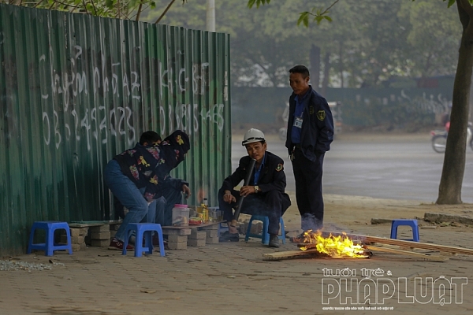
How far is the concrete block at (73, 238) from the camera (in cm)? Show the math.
Edges: (60, 238), (84, 240)
Actual span ≈ 25.2 cm
Apparent span = √((84 - 60)² + (240 - 238)²) = 24 px
Focal length ≈ 1590 px
Depth = focal length · actual span / apparent span = 1590 · 25.2 / 24 = 1669.5 cm
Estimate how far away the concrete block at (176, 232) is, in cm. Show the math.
Edges: (162, 232), (191, 232)
Actual span ≈ 30.0 cm
Apparent span = 191 - 162 = 29 px
Depth = focal length · actual span / apparent span = 1590 · 30.0 / 29 = 1644.8 cm
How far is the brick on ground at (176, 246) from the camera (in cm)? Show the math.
Edges: (167, 245), (187, 245)
Actual span ≈ 20.5 cm
Apparent span = 187 - 167 = 20 px
Depth = focal length · actual span / apparent span = 1590 · 20.5 / 20 = 1629.8 cm
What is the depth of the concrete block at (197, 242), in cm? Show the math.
Edges: (187, 242), (205, 242)
Actual span ≈ 20.1 cm
Apparent span = 205 - 187 = 18 px
Depth = focal length · actual span / apparent span = 1590 · 20.1 / 18 = 1775.5 cm
